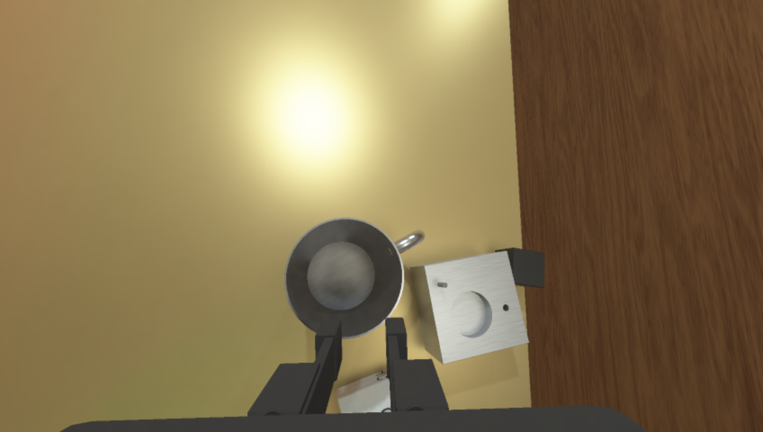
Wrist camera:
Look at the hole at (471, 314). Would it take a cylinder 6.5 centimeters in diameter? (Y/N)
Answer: N
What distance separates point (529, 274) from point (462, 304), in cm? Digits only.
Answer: 7.5
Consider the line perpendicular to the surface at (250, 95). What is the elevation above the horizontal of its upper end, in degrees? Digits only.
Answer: 90
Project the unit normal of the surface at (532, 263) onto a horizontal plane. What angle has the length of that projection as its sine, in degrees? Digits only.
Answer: 0
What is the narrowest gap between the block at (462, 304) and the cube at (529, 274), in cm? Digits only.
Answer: 0.6
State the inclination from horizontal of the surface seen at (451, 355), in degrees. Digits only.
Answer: 0
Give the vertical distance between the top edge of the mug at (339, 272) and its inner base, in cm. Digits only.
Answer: 9.6
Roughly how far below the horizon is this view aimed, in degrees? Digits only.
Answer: 75
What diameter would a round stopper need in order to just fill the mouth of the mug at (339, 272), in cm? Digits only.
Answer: 7.3
